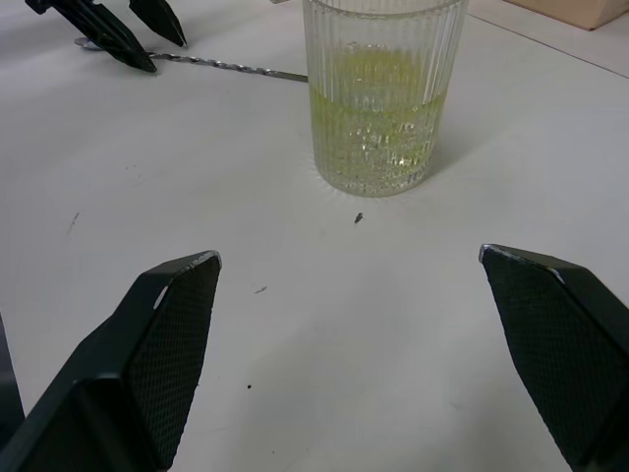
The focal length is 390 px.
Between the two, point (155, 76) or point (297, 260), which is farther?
point (155, 76)

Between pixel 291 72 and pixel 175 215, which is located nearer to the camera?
pixel 175 215

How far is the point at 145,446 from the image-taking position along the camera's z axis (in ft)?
0.204

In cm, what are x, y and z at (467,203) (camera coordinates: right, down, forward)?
(8.2, -1.6, 20.6)

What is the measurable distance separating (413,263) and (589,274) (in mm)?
110

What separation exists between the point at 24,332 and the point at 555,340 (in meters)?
0.201

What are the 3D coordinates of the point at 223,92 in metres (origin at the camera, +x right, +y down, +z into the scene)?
(-0.067, -0.105, 0.285)

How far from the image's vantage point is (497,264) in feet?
0.315

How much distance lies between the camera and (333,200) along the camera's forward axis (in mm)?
213

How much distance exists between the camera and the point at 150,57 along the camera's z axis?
325 millimetres

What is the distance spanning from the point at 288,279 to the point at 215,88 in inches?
7.21

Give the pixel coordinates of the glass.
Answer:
(378, 108)

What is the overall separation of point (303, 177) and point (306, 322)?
3.63 inches

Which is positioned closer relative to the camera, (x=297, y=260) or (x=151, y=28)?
(x=297, y=260)

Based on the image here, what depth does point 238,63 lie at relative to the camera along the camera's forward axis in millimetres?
314

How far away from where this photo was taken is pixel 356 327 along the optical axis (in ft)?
0.536

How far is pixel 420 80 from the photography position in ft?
0.543

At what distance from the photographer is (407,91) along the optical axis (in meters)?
0.168
